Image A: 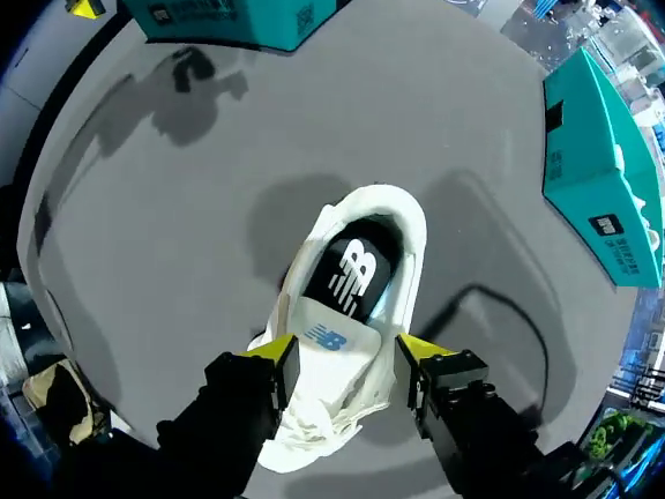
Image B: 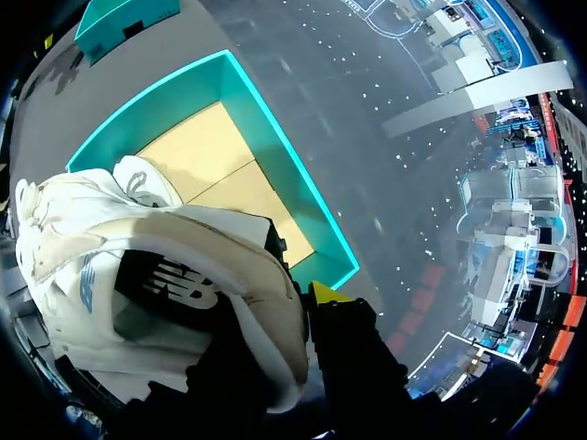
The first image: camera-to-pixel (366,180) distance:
0.24 m.
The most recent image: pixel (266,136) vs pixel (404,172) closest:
Pixel (266,136).
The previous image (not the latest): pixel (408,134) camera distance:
0.24 m.
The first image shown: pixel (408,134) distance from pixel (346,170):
0.08 m.
